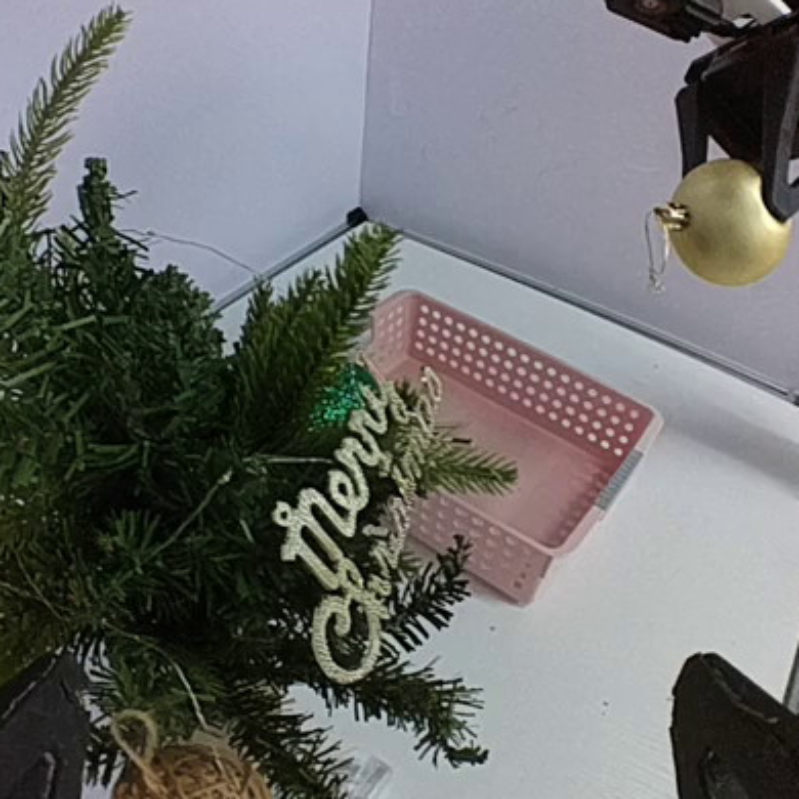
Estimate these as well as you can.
To widen the gap between the matte gold ball at pixel (724, 232) and the twine ball at pixel (191, 795) by moving only the matte gold ball at pixel (724, 232), should it be shoved left or right in the image?
Options: right | left
right
Rebuilding this photo as paper cutout layers, should the twine ball at pixel (191, 795) be placed in front of the matte gold ball at pixel (724, 232)?
Options: no | yes
yes
If a curtain were drawn across the photo starting from the left edge, would the matte gold ball at pixel (724, 232) be hidden before the centre is?
Options: yes | no
no
Would turning the camera right swing it toward or away from the twine ball at pixel (191, 795)?
Options: away from | toward
away from
